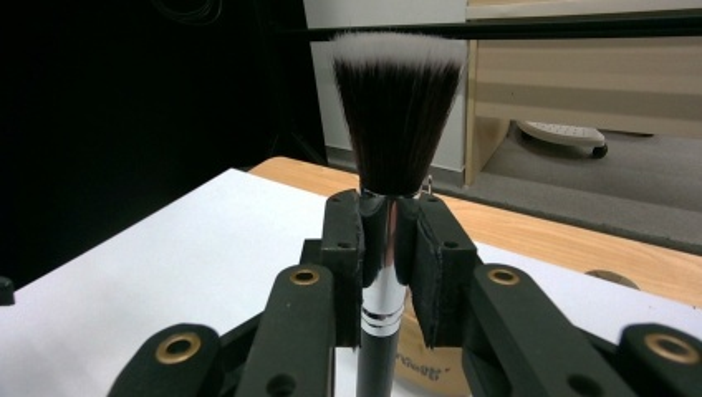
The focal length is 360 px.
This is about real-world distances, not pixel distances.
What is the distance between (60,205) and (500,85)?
1.513 metres

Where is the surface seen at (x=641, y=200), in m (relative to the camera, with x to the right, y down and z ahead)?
(1.127, 0.011, 1.381)

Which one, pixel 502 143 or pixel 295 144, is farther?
pixel 502 143

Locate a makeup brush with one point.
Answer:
(398, 106)

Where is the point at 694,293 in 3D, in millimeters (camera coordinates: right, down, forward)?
(309, 86, 321)

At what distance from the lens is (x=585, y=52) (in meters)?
1.130

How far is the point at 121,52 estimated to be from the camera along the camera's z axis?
1140 mm

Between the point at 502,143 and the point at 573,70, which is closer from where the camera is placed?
the point at 573,70

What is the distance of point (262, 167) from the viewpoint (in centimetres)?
65.1

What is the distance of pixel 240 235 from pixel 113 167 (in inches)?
38.41

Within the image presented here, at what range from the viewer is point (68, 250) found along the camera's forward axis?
111.8 cm

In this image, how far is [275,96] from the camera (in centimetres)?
152.0

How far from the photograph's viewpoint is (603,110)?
46.77 inches

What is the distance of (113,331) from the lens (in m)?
0.349

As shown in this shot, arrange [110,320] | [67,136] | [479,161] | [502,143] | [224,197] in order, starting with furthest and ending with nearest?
[502,143], [479,161], [67,136], [224,197], [110,320]

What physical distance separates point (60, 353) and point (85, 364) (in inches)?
1.43

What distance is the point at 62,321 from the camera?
369 millimetres

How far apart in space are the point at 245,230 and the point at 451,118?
1.194m
